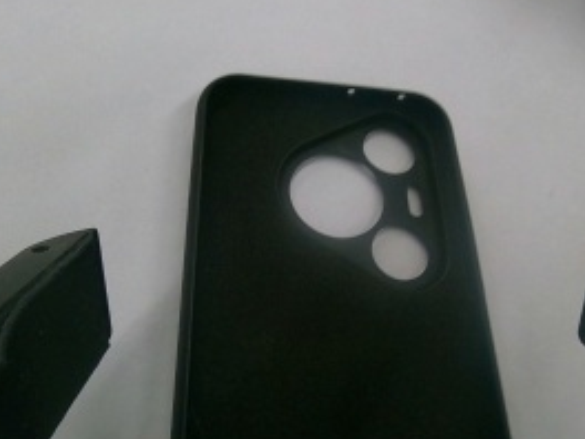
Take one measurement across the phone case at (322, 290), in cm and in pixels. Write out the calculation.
True size ≈ 8.3 cm
Endpoints: (185, 290), (481, 290)
Apparent size = 481 − 185 = 296 px
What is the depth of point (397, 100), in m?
0.161
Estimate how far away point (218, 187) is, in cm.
13.7
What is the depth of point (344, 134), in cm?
15.6
